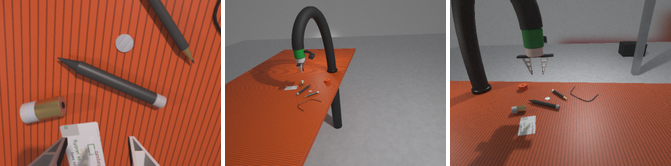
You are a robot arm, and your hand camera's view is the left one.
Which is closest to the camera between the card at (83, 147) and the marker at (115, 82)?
the marker
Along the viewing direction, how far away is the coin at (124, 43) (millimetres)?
227 millimetres
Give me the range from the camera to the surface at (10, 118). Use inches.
10.6 inches
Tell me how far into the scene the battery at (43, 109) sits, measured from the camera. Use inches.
9.3 inches
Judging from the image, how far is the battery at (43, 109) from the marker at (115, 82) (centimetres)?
9.4 centimetres
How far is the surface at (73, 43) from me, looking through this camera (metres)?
0.230 metres
